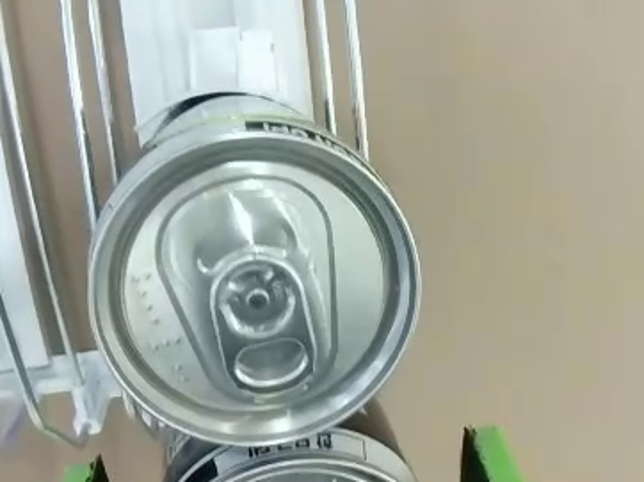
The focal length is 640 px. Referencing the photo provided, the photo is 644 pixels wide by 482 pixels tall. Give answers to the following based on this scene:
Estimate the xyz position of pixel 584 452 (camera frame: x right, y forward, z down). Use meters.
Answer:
(0.143, 0.314, 0.111)

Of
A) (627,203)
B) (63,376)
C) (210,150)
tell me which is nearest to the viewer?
(210,150)

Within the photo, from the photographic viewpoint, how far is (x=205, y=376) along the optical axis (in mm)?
106

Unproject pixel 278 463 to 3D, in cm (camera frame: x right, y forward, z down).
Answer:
(-0.8, 11.3, 4.1)

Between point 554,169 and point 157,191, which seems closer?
point 157,191

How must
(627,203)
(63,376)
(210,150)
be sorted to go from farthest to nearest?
(627,203) → (63,376) → (210,150)

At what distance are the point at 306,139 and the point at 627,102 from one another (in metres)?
0.220

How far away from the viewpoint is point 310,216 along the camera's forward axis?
0.102 metres

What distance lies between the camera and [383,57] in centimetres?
24.0

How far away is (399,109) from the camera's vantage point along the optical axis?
247 mm

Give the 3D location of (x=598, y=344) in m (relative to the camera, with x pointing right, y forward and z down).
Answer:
(0.137, 0.295, 0.049)

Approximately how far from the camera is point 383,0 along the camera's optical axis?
0.234m

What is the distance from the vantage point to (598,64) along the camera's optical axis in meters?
0.256

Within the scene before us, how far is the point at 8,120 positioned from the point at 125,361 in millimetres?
156

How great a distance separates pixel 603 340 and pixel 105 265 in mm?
265

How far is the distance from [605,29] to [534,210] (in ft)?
0.283

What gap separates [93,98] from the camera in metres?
0.223

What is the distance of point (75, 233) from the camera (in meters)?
0.235

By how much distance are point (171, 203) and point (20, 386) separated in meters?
0.186

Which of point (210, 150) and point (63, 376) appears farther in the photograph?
point (63, 376)

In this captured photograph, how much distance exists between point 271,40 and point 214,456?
159 mm

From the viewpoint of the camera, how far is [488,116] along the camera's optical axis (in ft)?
0.833

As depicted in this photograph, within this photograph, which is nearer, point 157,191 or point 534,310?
point 157,191
